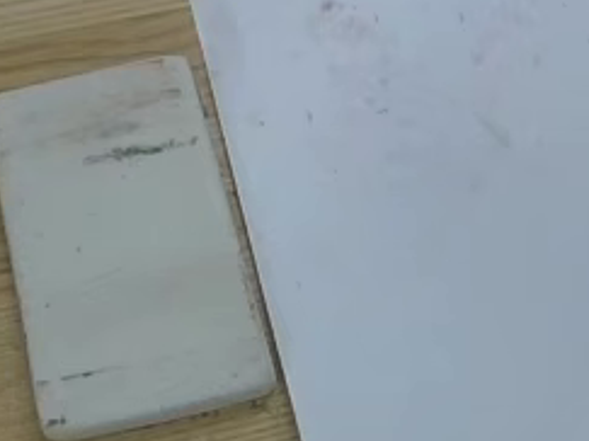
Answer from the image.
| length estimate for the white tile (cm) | 10 |
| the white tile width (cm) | 6 |
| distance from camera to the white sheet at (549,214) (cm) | 27 |
